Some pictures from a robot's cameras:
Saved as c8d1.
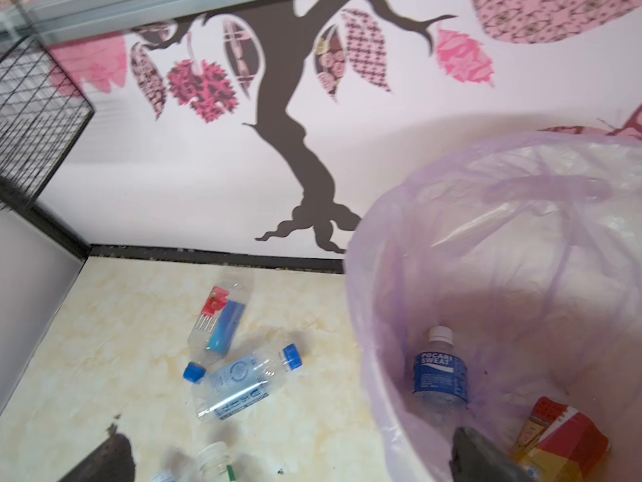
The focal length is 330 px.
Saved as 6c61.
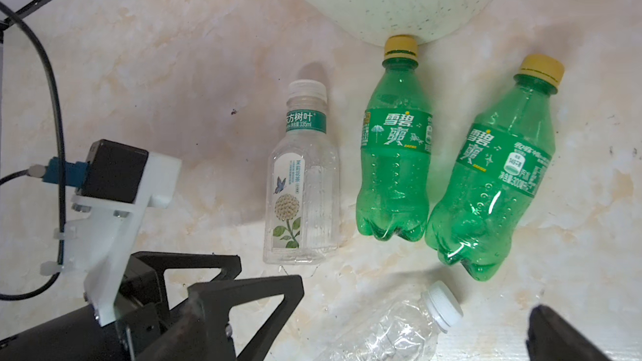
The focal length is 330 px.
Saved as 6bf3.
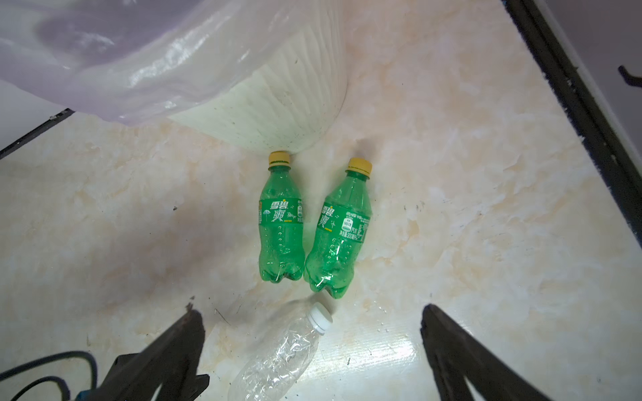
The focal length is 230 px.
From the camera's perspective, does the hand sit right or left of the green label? left
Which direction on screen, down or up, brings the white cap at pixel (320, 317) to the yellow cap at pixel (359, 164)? up
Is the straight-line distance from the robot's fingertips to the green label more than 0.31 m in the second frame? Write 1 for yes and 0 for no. 0
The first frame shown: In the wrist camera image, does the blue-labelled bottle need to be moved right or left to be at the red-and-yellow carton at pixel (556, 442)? right
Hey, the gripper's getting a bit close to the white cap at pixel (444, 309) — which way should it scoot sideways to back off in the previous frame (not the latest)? left
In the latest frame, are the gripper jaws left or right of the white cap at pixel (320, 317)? left
